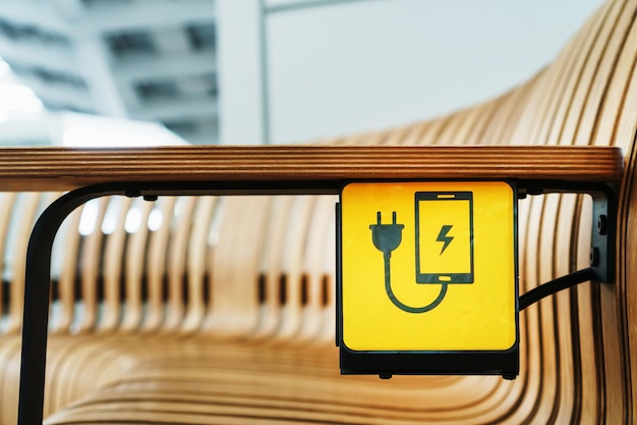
Question: Test: the yellow square sign at <428, 267> width greater than 20 cm? (Y/N)
Answer: N

Question: The black cable at <556, 286> width?
Answer: 0.9 cm

